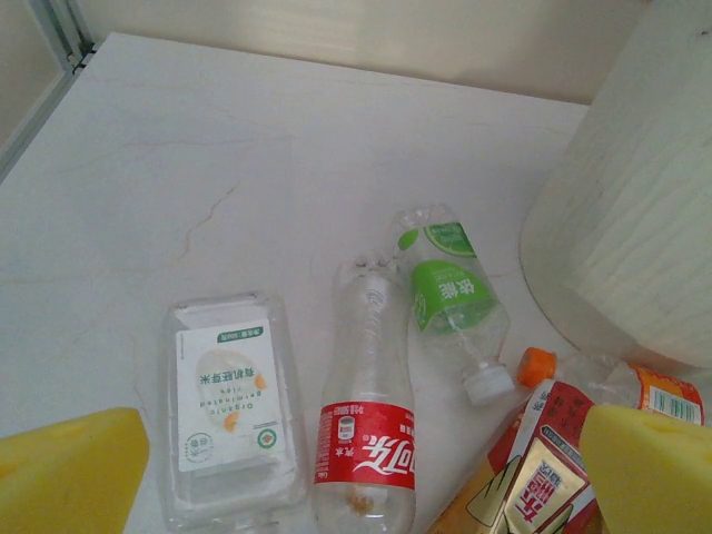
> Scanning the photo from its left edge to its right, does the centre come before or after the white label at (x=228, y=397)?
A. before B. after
B. after
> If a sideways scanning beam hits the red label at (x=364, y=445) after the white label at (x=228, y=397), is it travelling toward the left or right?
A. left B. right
B. right
